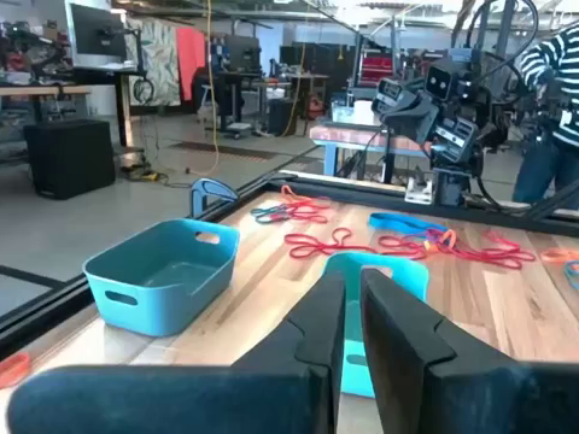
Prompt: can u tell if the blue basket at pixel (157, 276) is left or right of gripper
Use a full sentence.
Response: The blue basket at pixel (157, 276) lies to the gripper's left.

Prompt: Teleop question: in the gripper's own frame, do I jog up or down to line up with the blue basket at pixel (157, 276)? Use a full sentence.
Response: To aim directly at the blue basket at pixel (157, 276), the end effector must shift, in its own frame, down.

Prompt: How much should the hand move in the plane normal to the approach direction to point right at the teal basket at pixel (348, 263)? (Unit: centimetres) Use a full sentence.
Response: The alignment correction needed for the teal basket at pixel (348, 263) in the gripper frame is 1.8 centimeters right and 12.8 centimeters down.

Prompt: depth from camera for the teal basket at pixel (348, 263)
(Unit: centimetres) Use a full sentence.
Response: The teal basket at pixel (348, 263) has a depth from the camera of 41.2 centimeters.

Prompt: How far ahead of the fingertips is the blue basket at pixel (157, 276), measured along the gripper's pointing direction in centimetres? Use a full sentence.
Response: Ignoring sideways offset, the blue basket at pixel (157, 276) is ahead of the fingertips along the approach axis by 30.1 centimeters.

